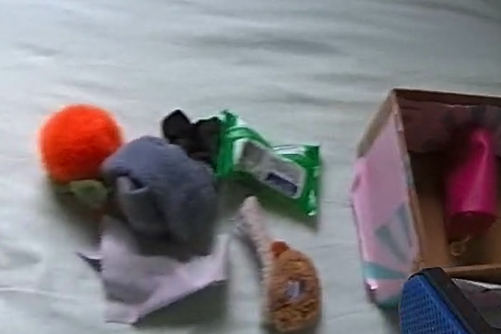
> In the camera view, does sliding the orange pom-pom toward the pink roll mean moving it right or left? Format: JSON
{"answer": "right"}
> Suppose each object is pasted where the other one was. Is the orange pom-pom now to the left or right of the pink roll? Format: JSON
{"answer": "right"}
